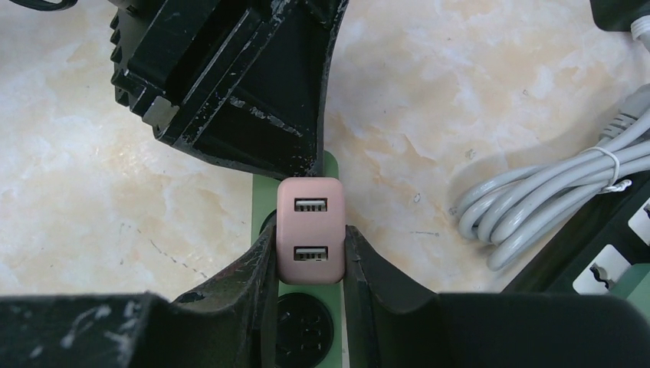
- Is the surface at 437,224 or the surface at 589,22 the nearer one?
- The surface at 437,224
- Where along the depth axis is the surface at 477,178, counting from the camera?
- 8.3 inches
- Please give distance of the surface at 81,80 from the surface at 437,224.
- 9.4 inches
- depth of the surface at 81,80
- 8.1 inches
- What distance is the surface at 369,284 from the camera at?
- 3.2 inches
